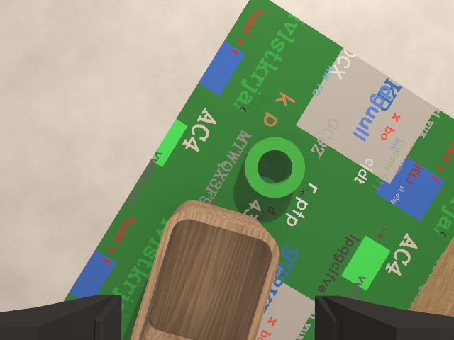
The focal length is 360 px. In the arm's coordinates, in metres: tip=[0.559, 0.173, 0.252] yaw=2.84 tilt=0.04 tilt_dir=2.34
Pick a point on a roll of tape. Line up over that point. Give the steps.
Roll of tape: at (292, 169)
Spot straight below the gripper: (212, 220)
Error right in the image ≈ 0.072 m
Error up in the image ≈ 0.049 m
Image right, in the arm's axes = (cos(yaw), sin(yaw)) = (cos(2.84), sin(2.84)) = (-0.955, 0.297)
Image up, in the arm's axes = (-sin(yaw), cos(yaw)) = (-0.297, -0.955)
Move = error right × image right + error up × image up = 0.072 × (-0.955, 0.297) + 0.049 × (-0.297, -0.955) = (-0.083, -0.025) m
Goal = tip + move = (0.559, 0.173) + (-0.083, -0.025) = (0.476, 0.148) m
Length of the move = √((-0.083)² + (-0.025)²) = 0.087 m
Lined up already (within 0.02 m)? 0.087 ≥ 0.02, so no
